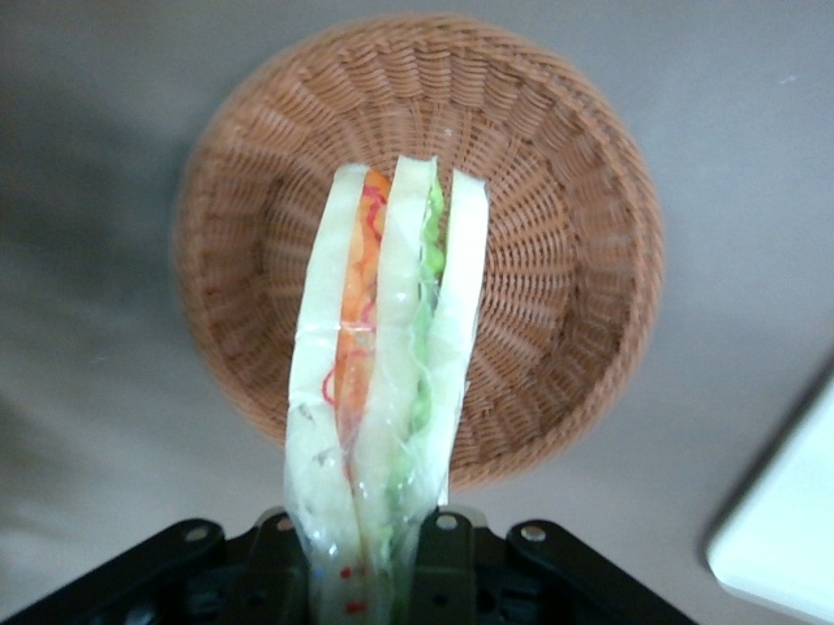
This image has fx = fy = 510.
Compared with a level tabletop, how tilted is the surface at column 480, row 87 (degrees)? 58
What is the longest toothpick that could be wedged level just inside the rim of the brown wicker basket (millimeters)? 265
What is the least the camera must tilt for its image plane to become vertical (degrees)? 72
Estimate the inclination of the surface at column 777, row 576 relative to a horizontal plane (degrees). 1
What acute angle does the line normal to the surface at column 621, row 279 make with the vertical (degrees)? 60
